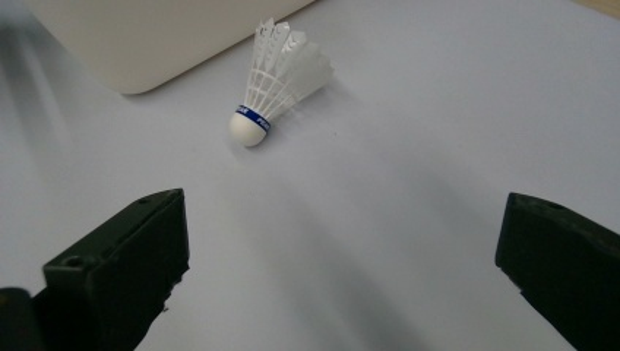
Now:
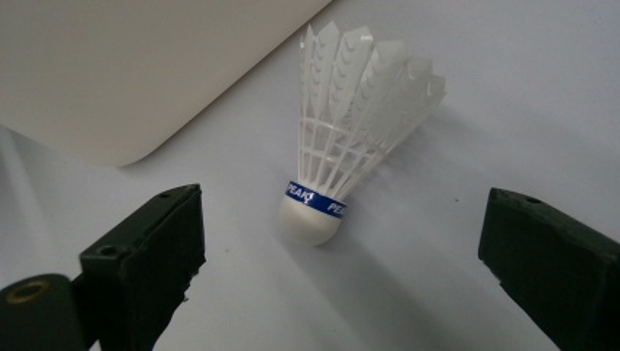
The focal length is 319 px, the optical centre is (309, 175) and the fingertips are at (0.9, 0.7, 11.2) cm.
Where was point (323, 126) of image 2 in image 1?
[260, 73]
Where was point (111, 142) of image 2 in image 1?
[127, 71]
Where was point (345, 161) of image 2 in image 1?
[271, 96]
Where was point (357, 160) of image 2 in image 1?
[278, 96]
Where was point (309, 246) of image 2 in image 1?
[244, 146]
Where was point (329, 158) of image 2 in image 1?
[261, 91]
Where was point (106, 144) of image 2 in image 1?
[123, 71]
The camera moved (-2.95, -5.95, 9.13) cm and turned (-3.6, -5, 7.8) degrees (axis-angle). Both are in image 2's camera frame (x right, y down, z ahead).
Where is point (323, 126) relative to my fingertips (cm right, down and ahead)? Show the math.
Match in image 1: (260, 73)
Lens distortion: small
Corrected for the turn = (260, 73) rotated by (3.6, 5, -7.8) degrees = (273, 58)
Disparity in y = 58 - 126 = -68 px
Pixels from centre = 58 - 175 = -117 px
Depth = (focal length * move down - pixels from centre * move ahead) / disparity = (319 * (-5.95) - (-117) * 9.13) / (-68) = (-1898.05 - (-1068.21)) / (-68) = -829.84 / (-68) = 12.2 cm
Right of the camera = (x - centre x) * depth / focal length = (323 - 309) * 12.2 / 319 = 0.5 cm
Down from the camera = (y - centre y) * depth / focal length = (126 - 175) * 12.2 / 319 = -1.9 cm
From the fingertips = (right, down, depth) - fingertips = (0.5, -1.9, 12.2) - (0.9, 0.7, 11.2) = (-0.4, -2.6, 1.0) cm
Between the fingers? no
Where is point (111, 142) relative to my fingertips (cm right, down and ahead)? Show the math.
Match in image 1: (127, 71)
Lens distortion: small
Corrected for the turn = (127, 71) rotated by (3.6, 5, -7.8) degrees = (146, 77)
Disparity in y = 77 - 142 = -65 px
Pixels from centre = 77 - 175 = -98 px
Depth = (focal length * move down - pixels from centre * move ahead) / disparity = (319 * (-5.95) - (-98) * 9.13) / (-65) = (-1898.05 - (-894.74)) / (-65) = -1003.31 / (-65) = 15.4 cm
Right of the camera = (x - centre x) * depth / focal length = (111 - 309) * 15.4 / 319 = -9.6 cm
Down from the camera = (y - centre y) * depth / focal length = (142 - 175) * 15.4 / 319 = -1.6 cm
From the fingertips = (right, down, depth) - fingertips = (-9.6, -1.6, 15.4) - (0.9, 0.7, 11.2) = (-10.5, -2.3, 4.2) cm
Between the fingers? no
